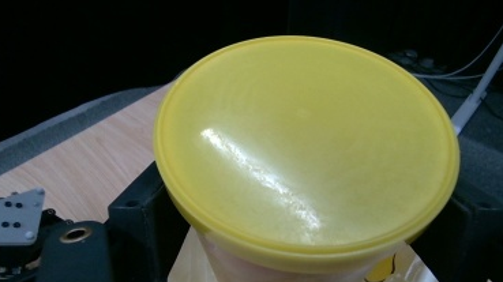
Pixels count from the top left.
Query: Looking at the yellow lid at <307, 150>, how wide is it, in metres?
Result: I'd put it at 0.070 m.
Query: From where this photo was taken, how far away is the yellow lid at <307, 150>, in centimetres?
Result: I'd estimate 6.9 cm.
